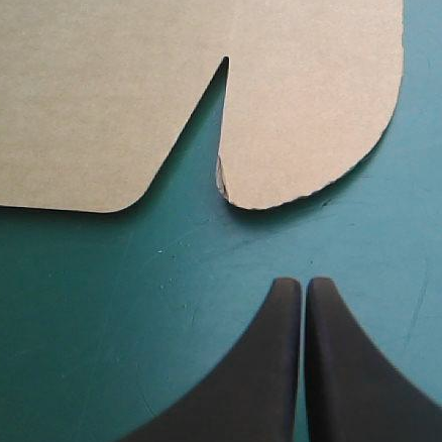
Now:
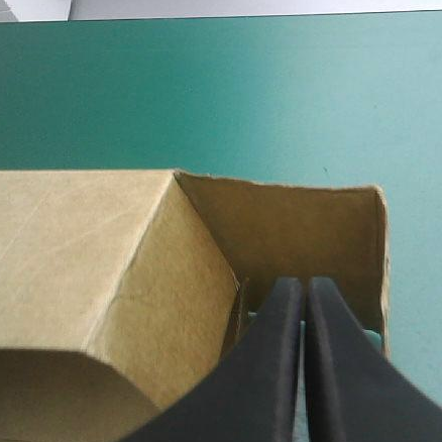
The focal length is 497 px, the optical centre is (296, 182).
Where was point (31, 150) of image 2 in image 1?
out of view
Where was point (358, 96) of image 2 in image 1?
out of view
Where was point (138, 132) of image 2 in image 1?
out of view
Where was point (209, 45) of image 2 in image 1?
out of view
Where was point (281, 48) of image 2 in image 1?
out of view
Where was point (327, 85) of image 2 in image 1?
out of view
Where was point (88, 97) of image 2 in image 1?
out of view
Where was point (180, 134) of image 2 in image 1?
out of view
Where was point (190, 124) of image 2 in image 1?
out of view
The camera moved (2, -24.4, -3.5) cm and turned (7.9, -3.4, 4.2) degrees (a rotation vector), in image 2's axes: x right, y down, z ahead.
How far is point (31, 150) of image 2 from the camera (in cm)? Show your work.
Match in image 1: out of view, so can't triangulate
Depth by eye ≈ 51.0 cm
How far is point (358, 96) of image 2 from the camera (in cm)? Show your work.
Match in image 1: out of view, so can't triangulate
Depth by eye ≈ 51.0 cm
